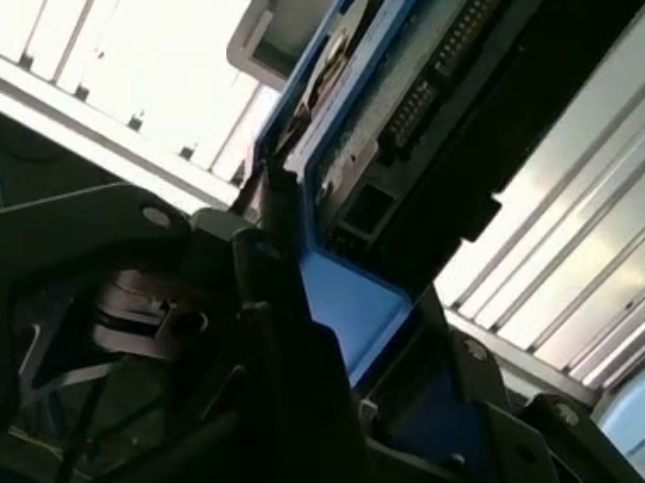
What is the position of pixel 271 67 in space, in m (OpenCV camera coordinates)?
(-0.031, -0.104, 0.411)

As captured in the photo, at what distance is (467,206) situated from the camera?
124 millimetres

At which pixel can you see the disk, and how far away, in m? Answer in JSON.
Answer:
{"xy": [465, 46], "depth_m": 0.117}

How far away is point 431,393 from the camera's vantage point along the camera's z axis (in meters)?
0.119

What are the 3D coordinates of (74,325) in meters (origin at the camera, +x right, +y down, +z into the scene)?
(-0.037, 0.013, 0.099)

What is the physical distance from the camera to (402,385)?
12.9 centimetres

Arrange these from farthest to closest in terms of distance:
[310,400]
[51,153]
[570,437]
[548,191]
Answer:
1. [51,153]
2. [548,191]
3. [570,437]
4. [310,400]

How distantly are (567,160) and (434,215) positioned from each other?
0.397m

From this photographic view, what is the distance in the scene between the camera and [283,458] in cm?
7.1

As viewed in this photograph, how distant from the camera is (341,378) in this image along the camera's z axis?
88mm

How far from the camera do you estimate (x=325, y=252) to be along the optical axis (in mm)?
125

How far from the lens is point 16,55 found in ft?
1.445

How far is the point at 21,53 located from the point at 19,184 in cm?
100.4

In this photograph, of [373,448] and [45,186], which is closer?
[373,448]

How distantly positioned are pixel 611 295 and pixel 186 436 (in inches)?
20.61

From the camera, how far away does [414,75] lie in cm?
12.3

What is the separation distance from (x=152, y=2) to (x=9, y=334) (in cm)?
40.0
